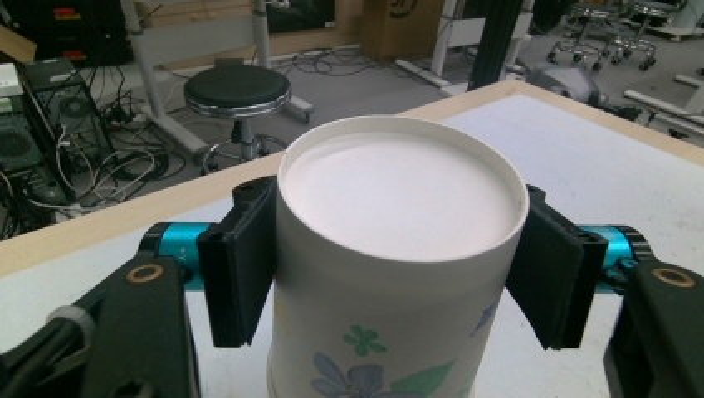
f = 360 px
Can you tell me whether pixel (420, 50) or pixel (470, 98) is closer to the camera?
That's pixel (470, 98).
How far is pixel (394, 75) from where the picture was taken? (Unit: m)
It's 2.40 m away.
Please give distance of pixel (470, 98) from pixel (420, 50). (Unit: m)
My estimate is 2.25 m.
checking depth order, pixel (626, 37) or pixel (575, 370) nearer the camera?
Pixel (575, 370) is the nearer one.
